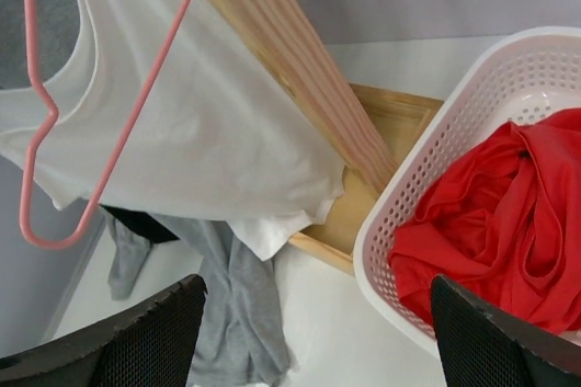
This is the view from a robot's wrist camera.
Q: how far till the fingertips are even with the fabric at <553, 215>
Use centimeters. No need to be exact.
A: 16 centimeters
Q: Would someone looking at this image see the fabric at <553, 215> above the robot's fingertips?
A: yes
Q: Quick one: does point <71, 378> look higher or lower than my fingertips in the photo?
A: lower
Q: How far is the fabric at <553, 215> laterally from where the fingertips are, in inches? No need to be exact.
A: right by 8 inches
